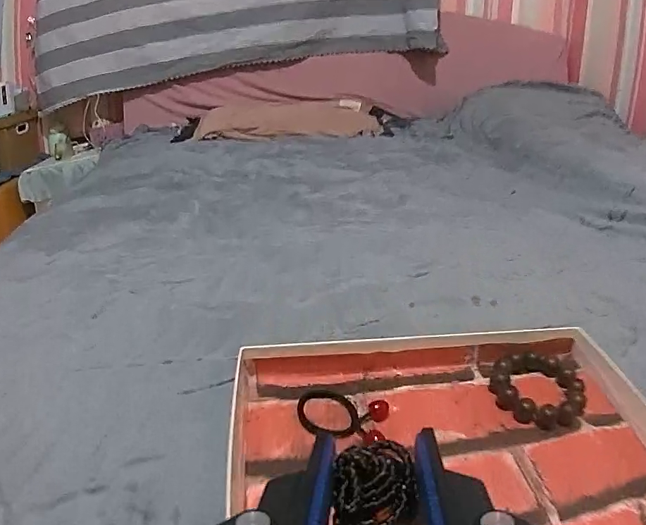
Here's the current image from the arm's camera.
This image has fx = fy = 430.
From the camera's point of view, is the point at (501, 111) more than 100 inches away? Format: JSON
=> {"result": false}
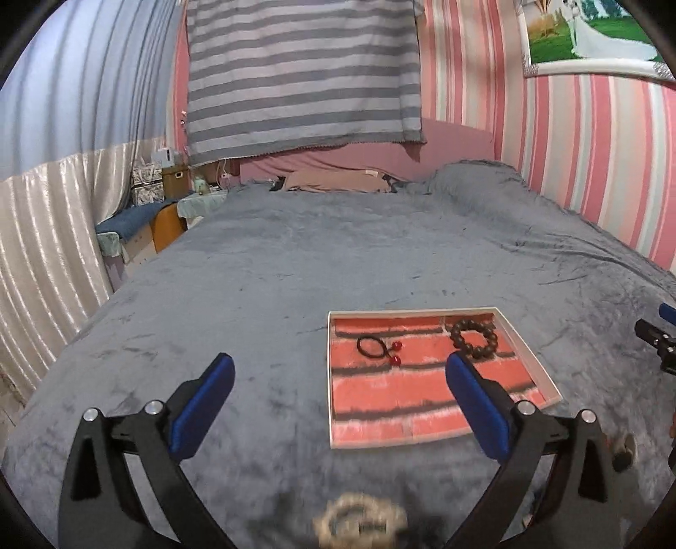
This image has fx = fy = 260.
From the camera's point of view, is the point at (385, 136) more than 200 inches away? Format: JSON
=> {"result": false}
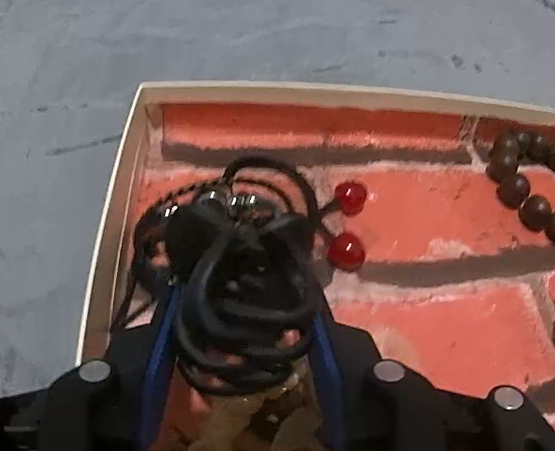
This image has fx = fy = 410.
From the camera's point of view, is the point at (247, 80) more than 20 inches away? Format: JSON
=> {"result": false}
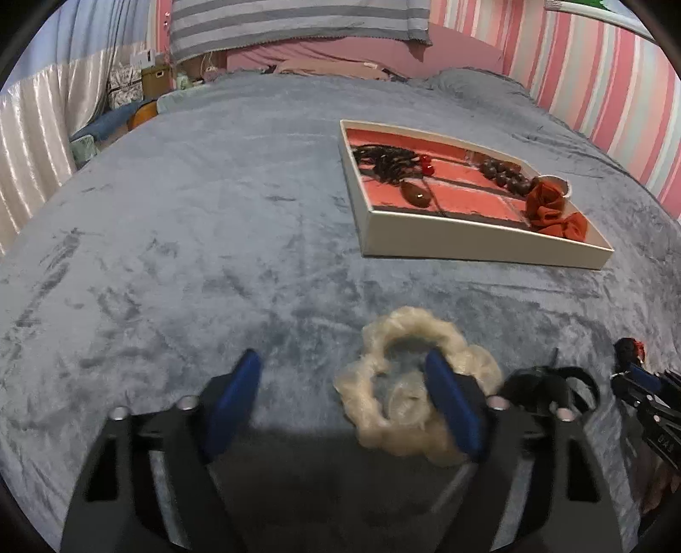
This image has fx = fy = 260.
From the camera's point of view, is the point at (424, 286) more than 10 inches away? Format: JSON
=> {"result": false}
